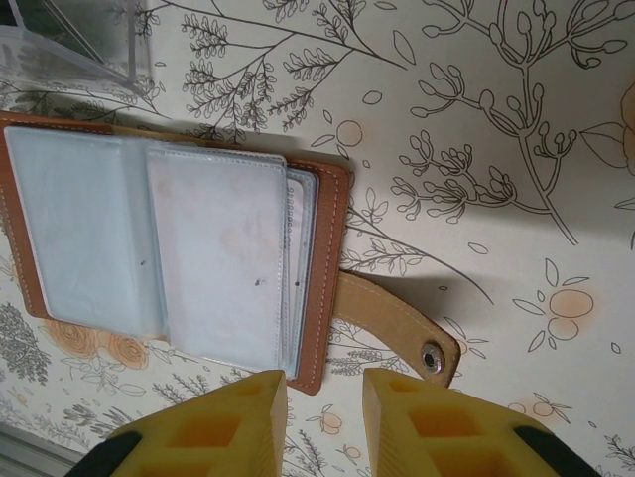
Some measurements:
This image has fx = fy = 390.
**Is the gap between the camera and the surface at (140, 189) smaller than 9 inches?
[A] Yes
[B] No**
[A] Yes

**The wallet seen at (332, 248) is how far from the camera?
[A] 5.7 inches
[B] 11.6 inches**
[A] 5.7 inches

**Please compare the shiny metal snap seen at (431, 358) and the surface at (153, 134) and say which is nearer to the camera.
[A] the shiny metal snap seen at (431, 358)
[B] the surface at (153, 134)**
[A] the shiny metal snap seen at (431, 358)

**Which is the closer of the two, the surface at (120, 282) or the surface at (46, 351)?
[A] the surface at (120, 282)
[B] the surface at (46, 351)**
[A] the surface at (120, 282)

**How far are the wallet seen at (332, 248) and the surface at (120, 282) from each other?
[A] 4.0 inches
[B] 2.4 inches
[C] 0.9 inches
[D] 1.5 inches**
[A] 4.0 inches

